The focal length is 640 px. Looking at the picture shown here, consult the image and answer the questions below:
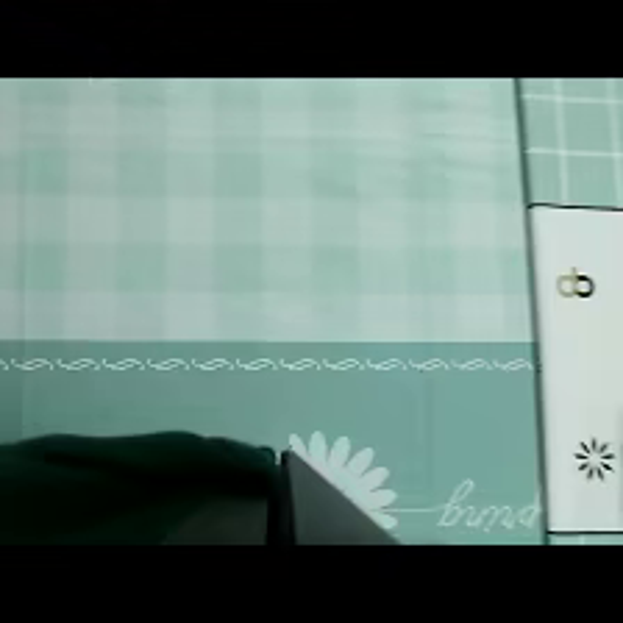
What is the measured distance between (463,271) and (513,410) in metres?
0.13

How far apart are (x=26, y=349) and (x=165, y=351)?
11.1 centimetres

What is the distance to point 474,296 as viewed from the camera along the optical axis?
0.55 meters

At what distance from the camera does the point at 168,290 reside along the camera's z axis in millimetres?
527

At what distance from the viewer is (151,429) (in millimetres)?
516

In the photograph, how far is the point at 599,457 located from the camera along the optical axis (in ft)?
1.81

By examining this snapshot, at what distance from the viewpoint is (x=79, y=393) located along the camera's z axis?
0.51 m

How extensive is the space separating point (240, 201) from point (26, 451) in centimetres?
26.8

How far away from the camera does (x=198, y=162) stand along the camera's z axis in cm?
54.0

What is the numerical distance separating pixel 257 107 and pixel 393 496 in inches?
13.86

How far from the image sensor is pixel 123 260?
0.53m

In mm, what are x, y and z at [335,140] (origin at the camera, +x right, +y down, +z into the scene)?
(56, -177, 549)

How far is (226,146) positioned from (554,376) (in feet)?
1.14

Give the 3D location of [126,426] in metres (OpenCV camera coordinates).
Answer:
(-0.116, 0.065, 0.514)

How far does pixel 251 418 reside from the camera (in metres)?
0.53

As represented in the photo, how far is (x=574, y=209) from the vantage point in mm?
562

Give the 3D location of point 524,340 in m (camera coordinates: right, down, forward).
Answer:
(0.220, -0.005, 0.553)

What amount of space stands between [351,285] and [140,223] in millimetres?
185
